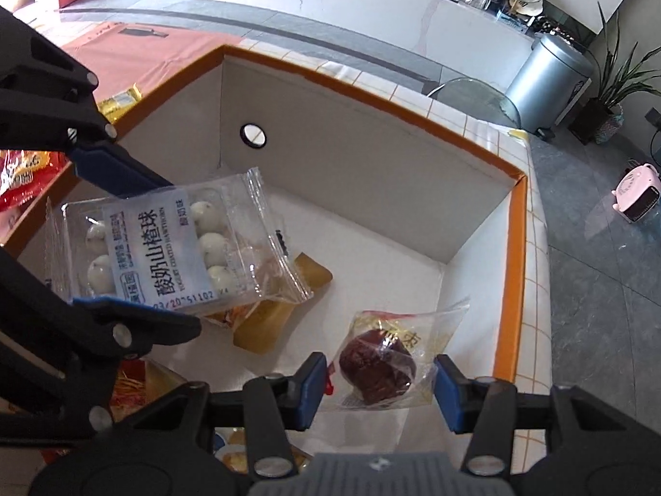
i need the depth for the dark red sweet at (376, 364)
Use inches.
5.5 in, roughly.
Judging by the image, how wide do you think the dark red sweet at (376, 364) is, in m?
I'd estimate 0.026 m.
